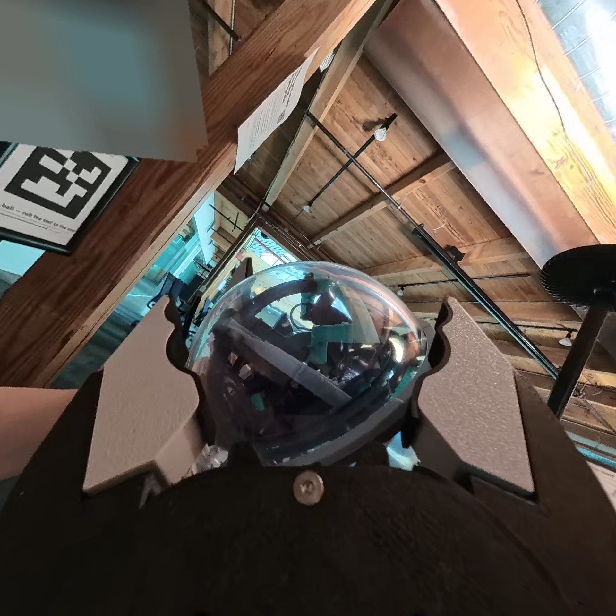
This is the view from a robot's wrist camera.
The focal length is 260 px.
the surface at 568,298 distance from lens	109.5 cm
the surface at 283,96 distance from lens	91.9 cm
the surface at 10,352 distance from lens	65.3 cm
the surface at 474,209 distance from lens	289.0 cm
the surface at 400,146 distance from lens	277.8 cm
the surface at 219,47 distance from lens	281.7 cm
